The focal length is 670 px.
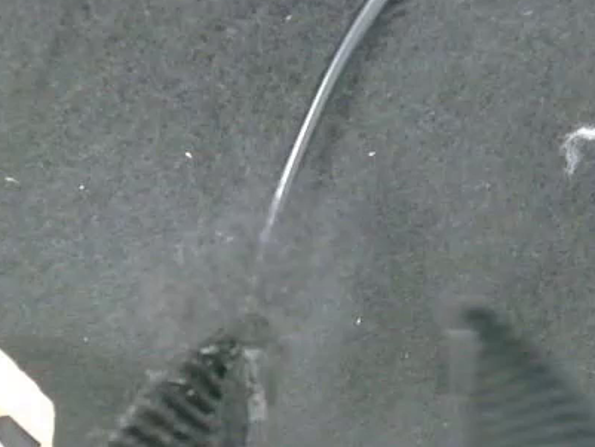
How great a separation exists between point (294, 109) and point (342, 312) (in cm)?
5.9

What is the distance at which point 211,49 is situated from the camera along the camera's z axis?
158 millimetres

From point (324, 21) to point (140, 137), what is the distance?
51 mm

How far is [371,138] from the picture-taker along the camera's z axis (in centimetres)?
17.1

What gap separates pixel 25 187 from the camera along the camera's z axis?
163 mm

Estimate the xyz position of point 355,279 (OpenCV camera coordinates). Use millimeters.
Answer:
(16, 16, 184)

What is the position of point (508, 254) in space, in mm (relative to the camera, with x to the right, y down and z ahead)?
(60, 9, 188)

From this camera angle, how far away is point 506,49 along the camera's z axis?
0.17 meters

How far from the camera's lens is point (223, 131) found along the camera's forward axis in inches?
6.50

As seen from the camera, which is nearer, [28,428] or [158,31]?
[158,31]

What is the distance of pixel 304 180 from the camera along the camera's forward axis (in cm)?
17.2

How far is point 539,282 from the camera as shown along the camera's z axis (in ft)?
0.63

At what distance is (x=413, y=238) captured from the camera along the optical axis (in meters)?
0.18

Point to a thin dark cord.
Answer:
[334,69]

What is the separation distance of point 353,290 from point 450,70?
6.3 cm

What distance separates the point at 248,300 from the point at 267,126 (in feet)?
0.16

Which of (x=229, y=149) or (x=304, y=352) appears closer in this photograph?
(x=229, y=149)

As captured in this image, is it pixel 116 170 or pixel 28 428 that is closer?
pixel 116 170
